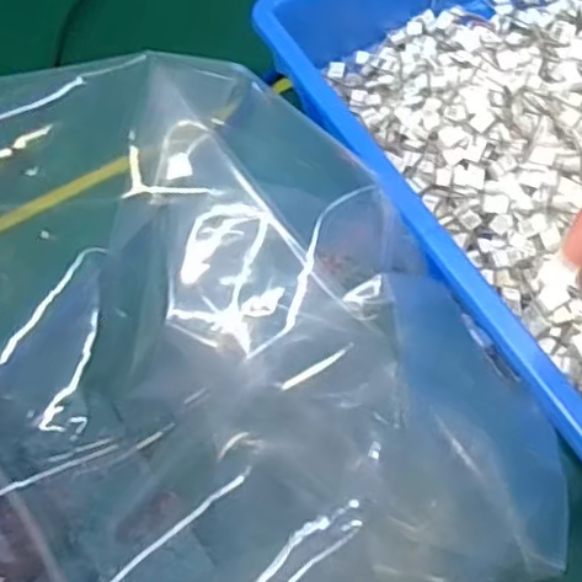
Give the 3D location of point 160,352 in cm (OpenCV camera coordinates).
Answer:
(-6.1, 2.8, 40.2)

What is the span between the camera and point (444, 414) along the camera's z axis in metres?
0.41

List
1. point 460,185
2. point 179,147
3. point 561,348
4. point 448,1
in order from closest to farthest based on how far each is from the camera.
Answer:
point 179,147 → point 561,348 → point 460,185 → point 448,1

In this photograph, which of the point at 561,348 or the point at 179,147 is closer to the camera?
the point at 179,147

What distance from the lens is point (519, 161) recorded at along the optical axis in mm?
481

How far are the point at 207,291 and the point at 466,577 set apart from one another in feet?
0.63

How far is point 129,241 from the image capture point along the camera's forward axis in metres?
0.39

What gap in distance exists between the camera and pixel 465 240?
0.47 meters

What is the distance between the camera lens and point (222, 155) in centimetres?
38.8

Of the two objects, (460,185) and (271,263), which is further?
(460,185)

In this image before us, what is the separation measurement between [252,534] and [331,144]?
197mm

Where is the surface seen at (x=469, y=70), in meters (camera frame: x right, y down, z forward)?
(0.128, -0.160, 0.519)

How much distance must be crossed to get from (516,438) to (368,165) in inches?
6.64

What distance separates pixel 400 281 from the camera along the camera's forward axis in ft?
1.43

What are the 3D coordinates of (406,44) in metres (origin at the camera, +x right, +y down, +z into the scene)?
(0.086, -0.188, 0.550)

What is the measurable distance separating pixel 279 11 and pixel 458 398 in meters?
0.28

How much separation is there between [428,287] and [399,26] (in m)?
0.25

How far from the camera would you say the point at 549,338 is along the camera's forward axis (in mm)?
432

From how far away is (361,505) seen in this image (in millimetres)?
401

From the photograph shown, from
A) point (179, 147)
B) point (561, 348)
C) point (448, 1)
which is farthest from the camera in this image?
point (448, 1)

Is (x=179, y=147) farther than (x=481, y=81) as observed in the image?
No

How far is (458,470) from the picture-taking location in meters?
0.40

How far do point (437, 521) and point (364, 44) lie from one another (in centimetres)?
35.3
